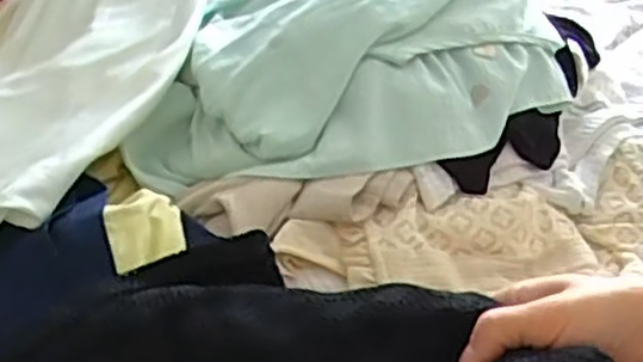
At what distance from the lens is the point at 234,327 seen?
1.388 feet

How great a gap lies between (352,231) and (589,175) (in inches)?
9.14

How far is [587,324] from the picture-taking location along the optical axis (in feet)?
1.15

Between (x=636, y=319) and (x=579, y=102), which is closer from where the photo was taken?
(x=636, y=319)

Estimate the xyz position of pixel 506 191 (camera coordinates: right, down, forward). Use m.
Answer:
(0.139, 0.008, 0.614)

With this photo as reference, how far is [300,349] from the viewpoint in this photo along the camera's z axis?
1.319 ft

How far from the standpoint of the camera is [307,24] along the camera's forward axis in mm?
627

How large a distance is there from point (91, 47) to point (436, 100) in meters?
0.30

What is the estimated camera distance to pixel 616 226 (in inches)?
25.07

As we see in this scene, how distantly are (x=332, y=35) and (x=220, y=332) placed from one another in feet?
0.91

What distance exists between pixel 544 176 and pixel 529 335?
294mm

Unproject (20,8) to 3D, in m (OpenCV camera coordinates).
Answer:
(-0.284, -0.165, 0.834)

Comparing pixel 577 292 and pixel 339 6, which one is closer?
pixel 577 292

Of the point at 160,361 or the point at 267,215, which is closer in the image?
the point at 160,361

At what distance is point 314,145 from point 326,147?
1.4 centimetres

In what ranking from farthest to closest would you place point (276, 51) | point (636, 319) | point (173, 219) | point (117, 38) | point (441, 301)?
point (117, 38), point (276, 51), point (173, 219), point (441, 301), point (636, 319)

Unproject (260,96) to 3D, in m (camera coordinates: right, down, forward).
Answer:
(-0.043, -0.062, 0.614)

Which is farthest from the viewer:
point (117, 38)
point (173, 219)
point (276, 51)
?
point (117, 38)

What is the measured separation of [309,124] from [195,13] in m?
0.19

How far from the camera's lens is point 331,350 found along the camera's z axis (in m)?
0.40

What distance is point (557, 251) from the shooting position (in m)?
0.59

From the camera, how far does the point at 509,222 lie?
1.893 ft

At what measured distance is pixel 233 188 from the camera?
568 mm
